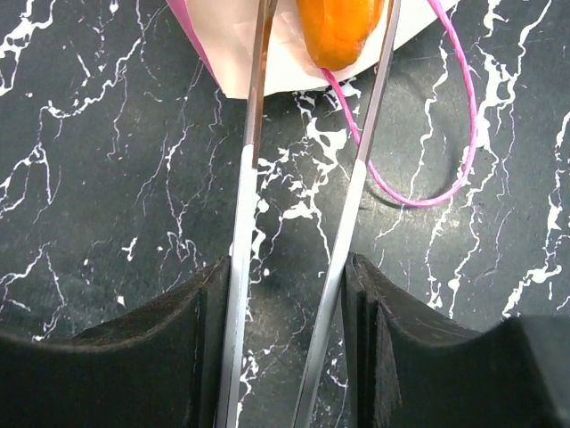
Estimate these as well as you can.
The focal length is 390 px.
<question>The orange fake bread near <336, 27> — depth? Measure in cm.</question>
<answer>17.3</answer>
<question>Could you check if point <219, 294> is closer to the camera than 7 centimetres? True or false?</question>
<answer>False</answer>
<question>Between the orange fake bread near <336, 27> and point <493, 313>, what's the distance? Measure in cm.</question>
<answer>20.0</answer>
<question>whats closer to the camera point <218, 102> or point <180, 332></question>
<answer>point <180, 332></answer>
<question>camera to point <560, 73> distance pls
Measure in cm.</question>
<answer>24.5</answer>
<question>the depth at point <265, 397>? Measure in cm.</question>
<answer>25.2</answer>
